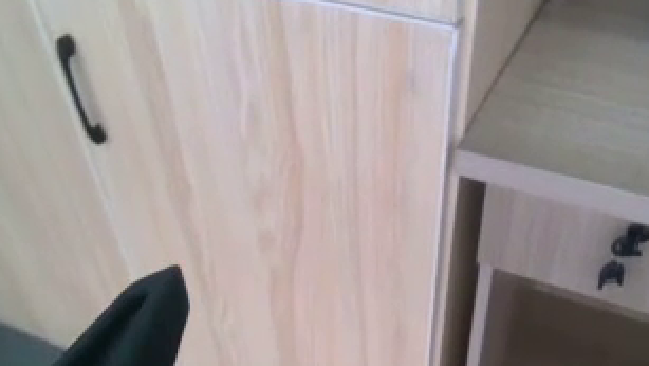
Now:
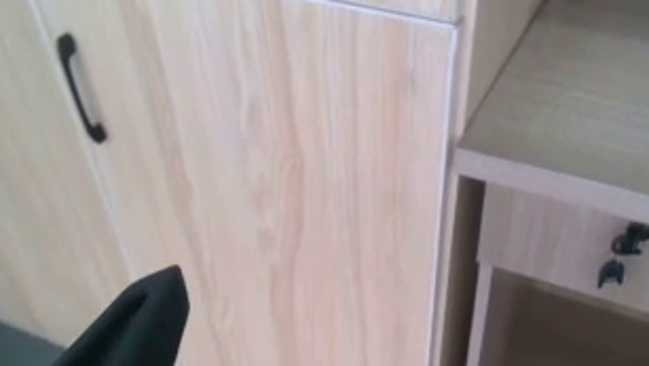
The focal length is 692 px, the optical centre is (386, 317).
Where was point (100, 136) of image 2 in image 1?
[99, 137]
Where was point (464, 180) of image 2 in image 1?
[464, 182]
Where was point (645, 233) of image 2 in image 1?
[646, 235]
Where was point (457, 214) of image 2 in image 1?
[457, 216]
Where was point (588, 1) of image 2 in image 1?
[589, 2]
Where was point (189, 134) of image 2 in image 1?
[189, 135]
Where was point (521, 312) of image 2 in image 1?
[521, 313]
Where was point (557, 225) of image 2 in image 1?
[557, 226]
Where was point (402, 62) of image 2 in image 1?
[402, 63]
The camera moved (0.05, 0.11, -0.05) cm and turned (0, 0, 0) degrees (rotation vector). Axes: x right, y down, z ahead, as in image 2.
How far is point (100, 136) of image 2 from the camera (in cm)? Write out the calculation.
Match in image 1: (99, 137)
Lens distortion: small
With the camera's turn undone = (99, 137) rotated by (0, 0, 0) degrees = (99, 137)
Parallax in x = 99 - 100 = -1 px, too small to triangulate
Depth by eye ~ 67.2 cm
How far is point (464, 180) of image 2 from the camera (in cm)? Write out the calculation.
Match in image 1: (464, 182)
Lens distortion: small
With the camera's turn undone = (464, 182) rotated by (0, 0, 0) degrees = (464, 182)
Parallax in y = 182 - 180 = 2 px, too small to triangulate
Depth by eye ~ 60.0 cm
